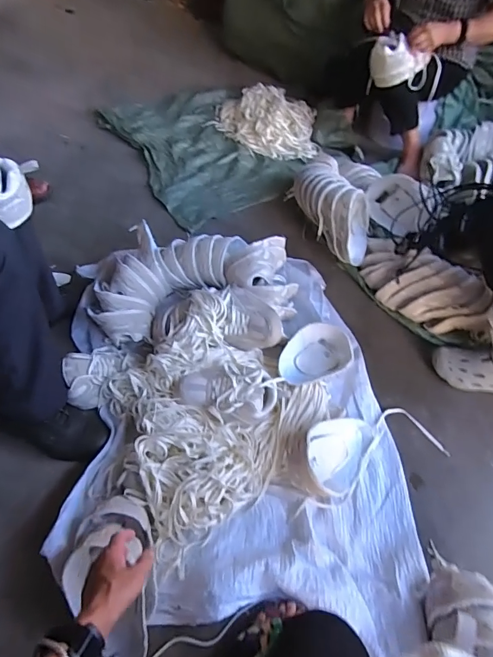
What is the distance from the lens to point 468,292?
1079 millimetres

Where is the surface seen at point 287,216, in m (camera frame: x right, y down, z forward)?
(0.146, -0.398, 1.472)

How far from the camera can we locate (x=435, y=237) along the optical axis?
115.5 cm

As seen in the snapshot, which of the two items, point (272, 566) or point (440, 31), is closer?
point (272, 566)

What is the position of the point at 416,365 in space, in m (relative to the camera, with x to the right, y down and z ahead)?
(0.460, 0.100, 1.111)

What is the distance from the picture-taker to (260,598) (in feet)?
2.502

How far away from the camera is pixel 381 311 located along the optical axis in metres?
1.230

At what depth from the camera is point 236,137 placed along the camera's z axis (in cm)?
175.5

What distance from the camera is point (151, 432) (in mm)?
856

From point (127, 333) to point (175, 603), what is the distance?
0.580m

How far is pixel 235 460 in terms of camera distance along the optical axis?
2.845ft

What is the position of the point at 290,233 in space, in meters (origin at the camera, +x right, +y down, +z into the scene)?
(0.150, -0.319, 1.399)

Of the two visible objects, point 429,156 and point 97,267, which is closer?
point 97,267

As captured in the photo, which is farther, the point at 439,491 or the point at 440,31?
the point at 440,31

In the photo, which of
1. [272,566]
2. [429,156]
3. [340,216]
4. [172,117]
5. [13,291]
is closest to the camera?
[13,291]

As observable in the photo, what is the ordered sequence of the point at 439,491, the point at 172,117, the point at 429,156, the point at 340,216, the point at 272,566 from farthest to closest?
the point at 172,117
the point at 429,156
the point at 340,216
the point at 439,491
the point at 272,566

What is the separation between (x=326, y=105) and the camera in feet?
5.652

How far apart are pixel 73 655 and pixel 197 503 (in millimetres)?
414

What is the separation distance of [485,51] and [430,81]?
60.1 cm

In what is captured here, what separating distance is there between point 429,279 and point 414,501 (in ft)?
1.886

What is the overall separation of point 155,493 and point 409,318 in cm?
81.4

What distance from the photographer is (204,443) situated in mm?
854

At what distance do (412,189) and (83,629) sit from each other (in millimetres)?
1267
